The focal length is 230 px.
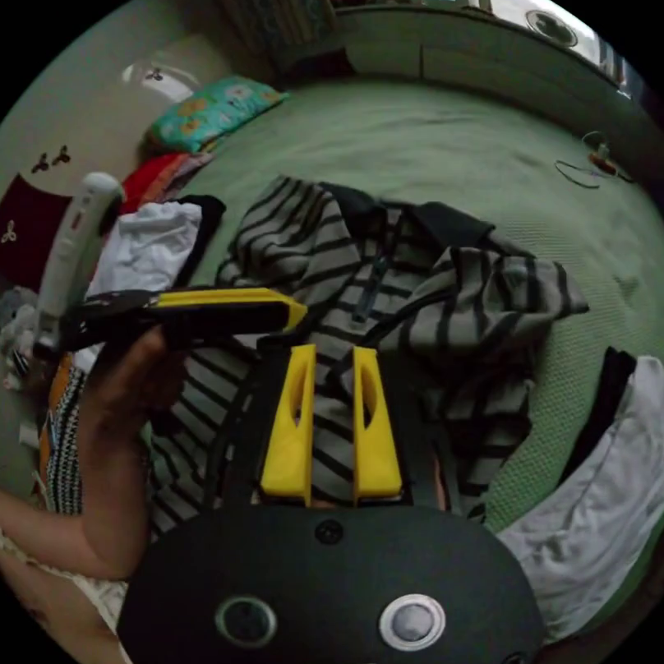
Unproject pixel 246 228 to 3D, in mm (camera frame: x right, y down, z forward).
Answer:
(-136, -167, 338)

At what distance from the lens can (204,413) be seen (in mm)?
281

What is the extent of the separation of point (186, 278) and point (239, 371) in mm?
219

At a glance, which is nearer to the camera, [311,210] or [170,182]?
[311,210]

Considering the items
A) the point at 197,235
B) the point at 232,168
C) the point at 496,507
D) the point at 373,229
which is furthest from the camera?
the point at 232,168

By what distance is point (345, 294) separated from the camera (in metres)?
0.284

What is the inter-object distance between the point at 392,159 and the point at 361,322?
1.227ft

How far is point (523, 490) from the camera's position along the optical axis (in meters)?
0.155

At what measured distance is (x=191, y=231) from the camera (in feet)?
1.163

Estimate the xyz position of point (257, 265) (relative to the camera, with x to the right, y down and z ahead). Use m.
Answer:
(-0.107, -0.096, 0.317)

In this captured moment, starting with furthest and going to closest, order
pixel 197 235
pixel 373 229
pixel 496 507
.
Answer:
pixel 197 235, pixel 373 229, pixel 496 507

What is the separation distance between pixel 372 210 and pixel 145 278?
1.307ft

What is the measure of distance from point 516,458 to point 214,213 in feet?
1.932

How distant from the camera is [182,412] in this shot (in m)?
0.285

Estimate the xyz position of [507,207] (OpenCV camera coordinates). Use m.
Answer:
(0.294, -0.221, 0.294)

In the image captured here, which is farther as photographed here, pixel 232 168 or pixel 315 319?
pixel 232 168

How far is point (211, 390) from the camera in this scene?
0.291 meters

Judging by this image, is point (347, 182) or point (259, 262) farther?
point (347, 182)

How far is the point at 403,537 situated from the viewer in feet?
0.124

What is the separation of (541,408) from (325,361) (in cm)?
25.5

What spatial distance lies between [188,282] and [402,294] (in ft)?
1.174

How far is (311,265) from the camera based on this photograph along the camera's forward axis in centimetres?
28.8

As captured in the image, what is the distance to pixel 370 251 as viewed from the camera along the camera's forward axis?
294mm
